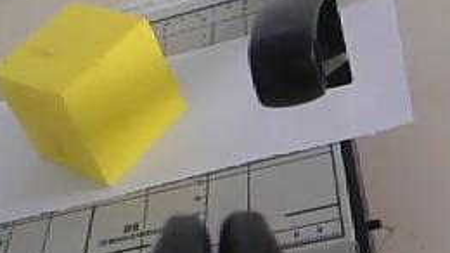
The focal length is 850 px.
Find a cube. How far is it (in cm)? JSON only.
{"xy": [90, 90], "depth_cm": 39.4}
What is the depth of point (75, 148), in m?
0.411
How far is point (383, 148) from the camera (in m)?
0.430
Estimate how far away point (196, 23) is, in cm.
51.1
